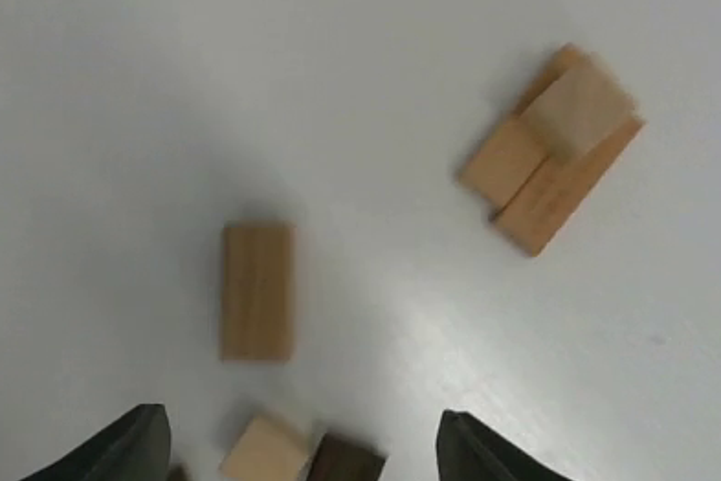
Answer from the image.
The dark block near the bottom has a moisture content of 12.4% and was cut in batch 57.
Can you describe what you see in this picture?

Several tan and brown wooden-looking blocks sit on a pale grey surface, some of them stacked at the upper right, with two dark gripper fingers at the bottom edge.

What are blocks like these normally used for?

Building and stacking

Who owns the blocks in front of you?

I can't tell who owns them from the photo.

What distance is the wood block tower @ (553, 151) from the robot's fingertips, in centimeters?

21.8

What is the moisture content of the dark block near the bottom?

Its moisture content is 12.4%.

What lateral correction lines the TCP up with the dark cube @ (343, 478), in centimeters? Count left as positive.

-1.8

